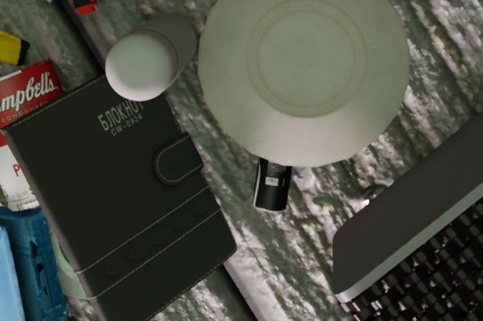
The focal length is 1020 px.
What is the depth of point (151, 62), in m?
0.817
